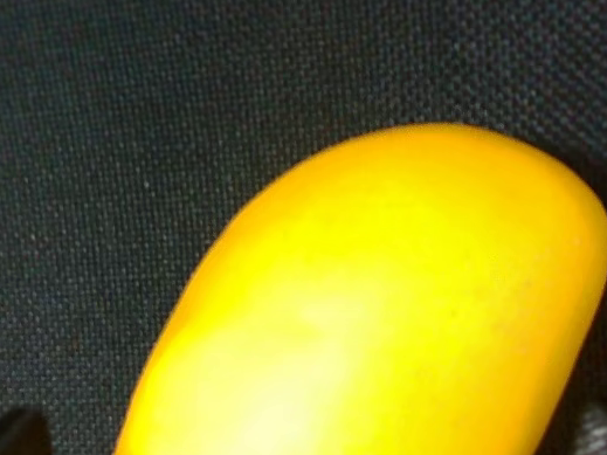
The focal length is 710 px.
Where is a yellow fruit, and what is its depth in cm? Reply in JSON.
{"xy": [361, 359], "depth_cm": 8.7}
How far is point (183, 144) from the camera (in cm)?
14.2
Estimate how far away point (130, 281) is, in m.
0.15
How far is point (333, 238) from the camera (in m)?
0.09
